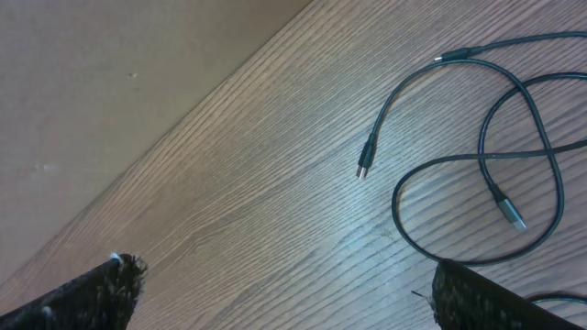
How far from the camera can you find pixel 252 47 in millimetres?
388

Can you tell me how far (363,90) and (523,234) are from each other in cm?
20.7

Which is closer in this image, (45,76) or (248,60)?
(45,76)

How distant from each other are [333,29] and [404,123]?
5.56 inches

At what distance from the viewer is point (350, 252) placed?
33.2 cm

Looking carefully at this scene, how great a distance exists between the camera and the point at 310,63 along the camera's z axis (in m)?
0.363

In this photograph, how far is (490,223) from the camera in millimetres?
279

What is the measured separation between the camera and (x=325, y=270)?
344 mm

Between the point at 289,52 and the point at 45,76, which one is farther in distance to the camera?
the point at 289,52

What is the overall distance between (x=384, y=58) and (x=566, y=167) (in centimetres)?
19.5

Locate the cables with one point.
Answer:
(396, 210)

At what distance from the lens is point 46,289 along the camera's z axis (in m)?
0.570

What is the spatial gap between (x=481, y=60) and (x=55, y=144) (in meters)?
0.490

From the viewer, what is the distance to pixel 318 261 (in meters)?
0.347

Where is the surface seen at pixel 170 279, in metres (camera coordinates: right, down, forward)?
(-0.180, 0.173, 0.441)

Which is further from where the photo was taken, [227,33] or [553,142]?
[227,33]

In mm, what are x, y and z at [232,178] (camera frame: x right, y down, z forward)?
(-79, 20, 403)

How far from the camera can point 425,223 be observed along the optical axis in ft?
0.994
